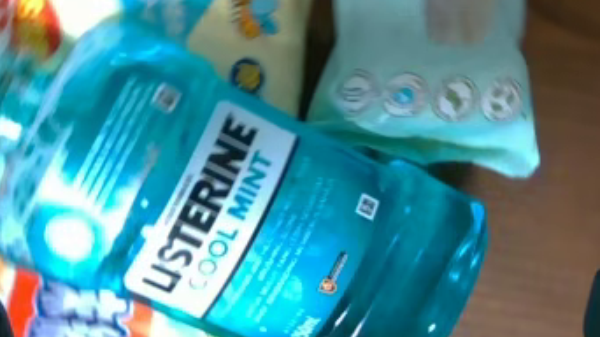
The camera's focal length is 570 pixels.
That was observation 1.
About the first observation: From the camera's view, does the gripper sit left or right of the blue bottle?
right

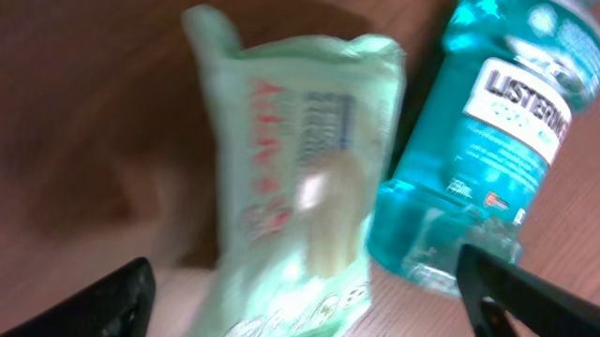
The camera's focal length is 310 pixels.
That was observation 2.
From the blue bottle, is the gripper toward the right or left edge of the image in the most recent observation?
left

